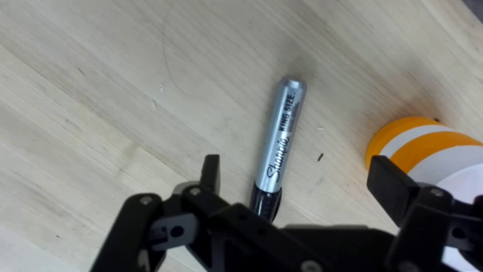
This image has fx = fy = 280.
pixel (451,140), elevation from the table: 5.1 centimeters
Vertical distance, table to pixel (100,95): 0.0 centimeters
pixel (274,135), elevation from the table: 1.8 centimeters
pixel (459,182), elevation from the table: 7.5 centimeters
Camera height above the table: 21.2 centimeters
